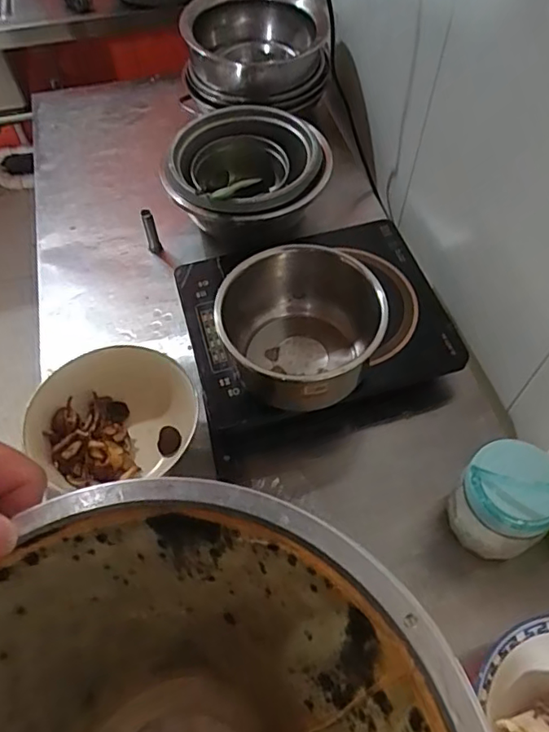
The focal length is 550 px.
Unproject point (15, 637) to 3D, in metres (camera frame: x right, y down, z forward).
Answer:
(-0.103, 0.107, 0.222)

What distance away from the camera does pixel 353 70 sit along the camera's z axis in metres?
1.12

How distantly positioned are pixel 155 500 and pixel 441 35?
2.580 feet

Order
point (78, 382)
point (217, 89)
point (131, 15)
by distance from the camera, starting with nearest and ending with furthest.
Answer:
point (78, 382) < point (217, 89) < point (131, 15)

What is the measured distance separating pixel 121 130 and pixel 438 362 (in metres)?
0.73

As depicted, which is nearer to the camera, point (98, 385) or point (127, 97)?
point (98, 385)

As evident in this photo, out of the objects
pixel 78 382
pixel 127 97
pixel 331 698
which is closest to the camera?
pixel 331 698

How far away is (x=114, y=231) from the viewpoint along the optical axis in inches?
35.70

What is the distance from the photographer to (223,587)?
22.9cm

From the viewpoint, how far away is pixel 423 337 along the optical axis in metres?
0.73

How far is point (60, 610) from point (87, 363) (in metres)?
0.50

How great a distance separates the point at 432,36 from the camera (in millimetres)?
766

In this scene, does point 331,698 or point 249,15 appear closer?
point 331,698

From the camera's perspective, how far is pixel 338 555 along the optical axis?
0.20 meters

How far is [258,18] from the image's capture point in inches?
41.34

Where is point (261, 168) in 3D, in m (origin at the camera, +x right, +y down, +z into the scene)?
(-0.023, -0.339, 0.939)

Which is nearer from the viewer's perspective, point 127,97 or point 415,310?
point 415,310

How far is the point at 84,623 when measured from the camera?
0.768ft

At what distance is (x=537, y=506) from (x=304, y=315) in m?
0.36

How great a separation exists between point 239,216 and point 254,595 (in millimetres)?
655

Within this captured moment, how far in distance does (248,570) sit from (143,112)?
41.04 inches

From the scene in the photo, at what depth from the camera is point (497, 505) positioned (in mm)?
547

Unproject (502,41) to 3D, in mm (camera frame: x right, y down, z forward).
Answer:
(308, -438, 731)
